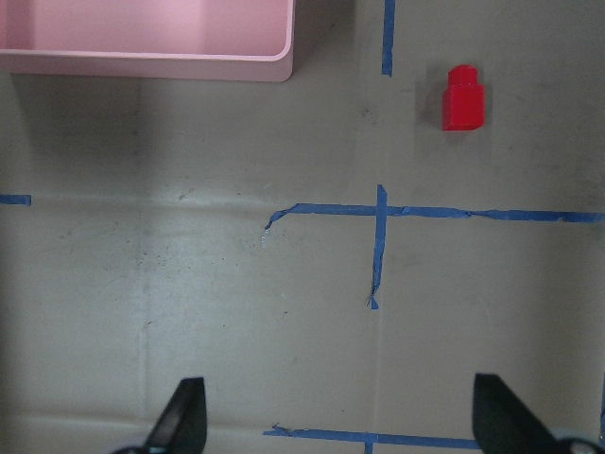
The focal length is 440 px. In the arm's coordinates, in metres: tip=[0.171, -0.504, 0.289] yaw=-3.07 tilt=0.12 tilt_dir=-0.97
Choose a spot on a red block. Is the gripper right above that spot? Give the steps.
Red block: at (463, 97)
Going straight down, the gripper lands at: (335, 281)
Offset right in the image ≈ 0.121 m
Offset up in the image ≈ 0.173 m
Image right, in the arm's axes = (cos(yaw), sin(yaw)) = (cos(-3.07), sin(-3.07)) = (-0.997, -0.072)
Image up, in the arm's axes = (-sin(yaw), cos(yaw)) = (0.072, -0.997)
Move = offset right × image right + offset up × image up = 0.121 × (-0.997, -0.072) + 0.173 × (0.072, -0.997) = (-0.108, -0.181) m
Target = tip + move = (0.171, -0.504) + (-0.108, -0.181) = (0.063, -0.685) m
Distance to move = √((-0.108)² + (-0.181)²) = 0.211 m
Lined up (within 0.02 m)? 0.211 ≥ 0.02, so no
